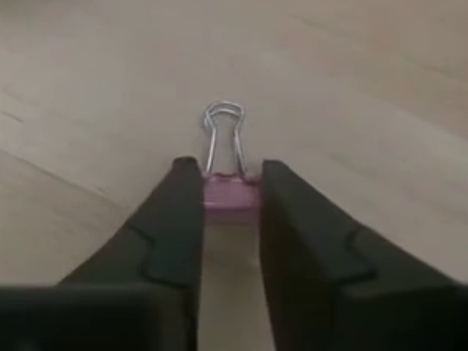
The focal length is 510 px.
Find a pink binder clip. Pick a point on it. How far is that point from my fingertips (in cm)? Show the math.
Where the fingertips would meet: pixel (224, 194), depth: about 10.9 cm
Pink binder clip: pixel (230, 188), depth: about 10.8 cm
Forward = object depth - fingertip depth = 10.8 - 10.9 = -0.1 cm
Right of the fingertips: about 0.1 cm
Down from the fingertips: about -0.1 cm
Total distance = sqrt(forward^2 + right^2 + down^2) = sqrt((-0.1)^2 + 0.1^2 + (-0.1)^2) = 0.2 cm
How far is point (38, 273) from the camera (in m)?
0.105
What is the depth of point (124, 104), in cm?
11.3
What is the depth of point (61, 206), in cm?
10.8
